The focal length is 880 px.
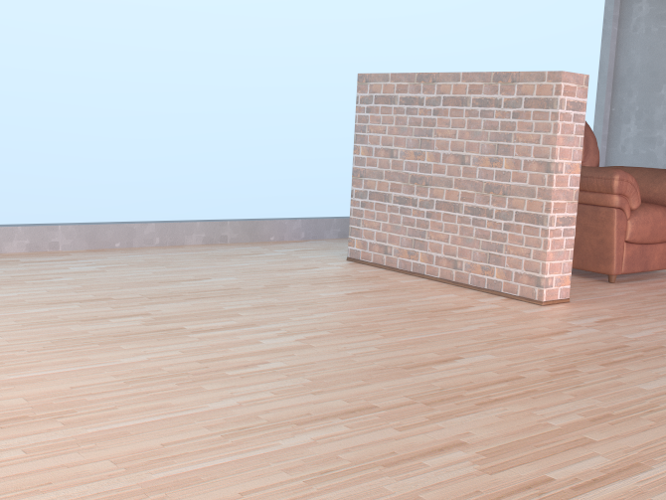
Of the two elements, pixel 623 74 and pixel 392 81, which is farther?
pixel 623 74

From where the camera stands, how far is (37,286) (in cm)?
384

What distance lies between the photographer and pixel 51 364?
2.67 m

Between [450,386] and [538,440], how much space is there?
18.9 inches

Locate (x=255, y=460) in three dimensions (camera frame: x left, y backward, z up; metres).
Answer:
(0.17, -1.98, -0.47)

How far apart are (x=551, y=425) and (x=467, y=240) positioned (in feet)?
6.86

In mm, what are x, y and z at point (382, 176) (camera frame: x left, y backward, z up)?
(-269, -4800, 401)

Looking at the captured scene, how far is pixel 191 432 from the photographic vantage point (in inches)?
84.2

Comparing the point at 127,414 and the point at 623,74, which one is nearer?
the point at 127,414

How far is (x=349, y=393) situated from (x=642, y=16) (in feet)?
20.2

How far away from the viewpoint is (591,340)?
10.9 feet

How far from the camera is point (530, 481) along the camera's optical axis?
6.29 feet

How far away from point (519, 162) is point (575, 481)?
7.67 feet

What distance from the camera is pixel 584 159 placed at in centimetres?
543

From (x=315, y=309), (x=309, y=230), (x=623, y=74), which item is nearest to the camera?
(x=315, y=309)

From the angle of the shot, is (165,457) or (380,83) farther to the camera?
(380,83)

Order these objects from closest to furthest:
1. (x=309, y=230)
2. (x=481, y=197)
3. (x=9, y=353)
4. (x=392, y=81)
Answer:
1. (x=9, y=353)
2. (x=481, y=197)
3. (x=392, y=81)
4. (x=309, y=230)

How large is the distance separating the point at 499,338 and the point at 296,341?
78cm

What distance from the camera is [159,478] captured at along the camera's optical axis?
1.86 metres

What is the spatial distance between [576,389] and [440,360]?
0.47 meters

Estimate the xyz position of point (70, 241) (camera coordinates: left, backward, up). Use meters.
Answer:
(1.43, -4.89, 0.05)

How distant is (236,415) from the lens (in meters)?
2.28

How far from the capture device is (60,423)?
2.17 meters
